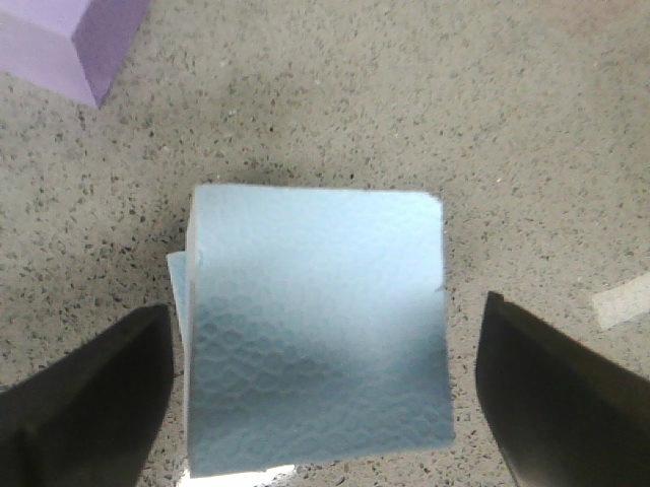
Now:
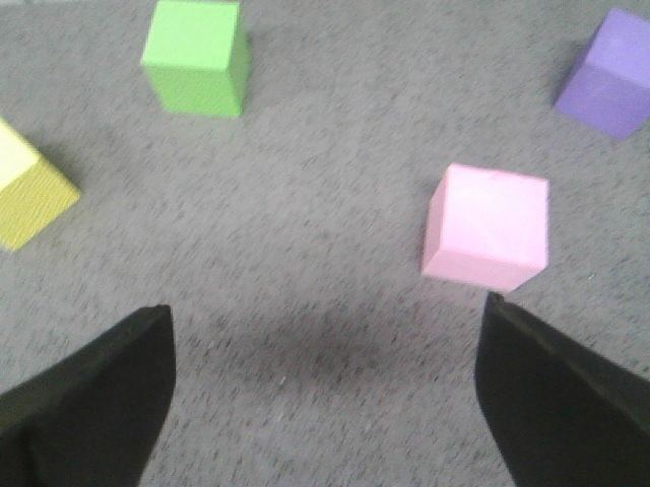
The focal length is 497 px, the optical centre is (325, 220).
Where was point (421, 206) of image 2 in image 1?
out of view
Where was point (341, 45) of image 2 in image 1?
out of view
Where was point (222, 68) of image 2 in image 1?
out of view
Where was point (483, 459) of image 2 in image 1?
out of view
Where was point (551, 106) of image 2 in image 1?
out of view
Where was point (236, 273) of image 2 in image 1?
out of view
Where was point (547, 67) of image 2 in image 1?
out of view
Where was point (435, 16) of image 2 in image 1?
out of view
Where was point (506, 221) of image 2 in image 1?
out of view
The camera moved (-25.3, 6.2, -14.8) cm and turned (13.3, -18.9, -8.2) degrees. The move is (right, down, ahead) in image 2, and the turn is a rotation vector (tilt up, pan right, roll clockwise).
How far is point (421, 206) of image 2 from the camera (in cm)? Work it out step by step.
Match in image 1: out of view, so can't triangulate
Depth ≈ 37.3 cm
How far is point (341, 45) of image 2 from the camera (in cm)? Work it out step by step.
Match in image 1: out of view, so can't triangulate
Depth ≈ 43.1 cm
